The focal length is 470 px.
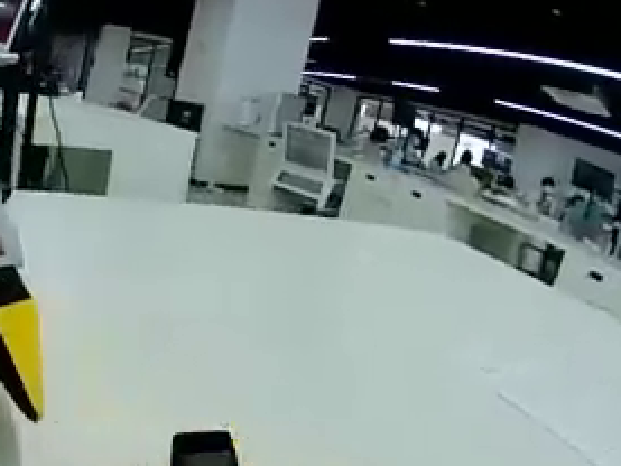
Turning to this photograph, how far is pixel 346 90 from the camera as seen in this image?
18.753 ft

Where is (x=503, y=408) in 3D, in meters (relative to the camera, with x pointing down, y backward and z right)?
(0.122, -0.309, 0.146)

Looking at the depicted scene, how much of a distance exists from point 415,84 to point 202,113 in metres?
2.580

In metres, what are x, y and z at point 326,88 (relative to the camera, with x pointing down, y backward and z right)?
(-1.807, -5.762, 0.241)

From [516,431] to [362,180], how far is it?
3.022 m

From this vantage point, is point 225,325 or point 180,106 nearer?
point 225,325

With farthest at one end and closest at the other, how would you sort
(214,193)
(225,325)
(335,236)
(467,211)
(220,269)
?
(214,193), (467,211), (335,236), (220,269), (225,325)

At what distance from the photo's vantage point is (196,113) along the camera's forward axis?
473.7 centimetres

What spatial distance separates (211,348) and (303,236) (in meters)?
0.381

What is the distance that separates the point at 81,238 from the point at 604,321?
81.5 centimetres

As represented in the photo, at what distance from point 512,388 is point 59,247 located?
0.404m

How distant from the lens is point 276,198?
3.651 meters

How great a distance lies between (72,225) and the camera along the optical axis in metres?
0.441

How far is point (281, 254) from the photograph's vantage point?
1.769 feet

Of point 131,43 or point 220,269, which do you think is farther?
point 131,43

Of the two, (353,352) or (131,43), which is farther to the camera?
(131,43)

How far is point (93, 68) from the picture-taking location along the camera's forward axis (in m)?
5.100

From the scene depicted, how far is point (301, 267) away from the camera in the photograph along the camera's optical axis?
19.94 inches

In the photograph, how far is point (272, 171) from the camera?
3802 mm

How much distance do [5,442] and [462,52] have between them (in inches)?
222.40

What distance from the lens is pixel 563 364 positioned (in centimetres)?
43.8

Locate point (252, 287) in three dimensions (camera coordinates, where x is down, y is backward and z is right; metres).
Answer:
(0.048, -0.407, -0.050)

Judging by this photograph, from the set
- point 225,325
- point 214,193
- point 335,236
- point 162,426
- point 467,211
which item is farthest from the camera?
point 214,193
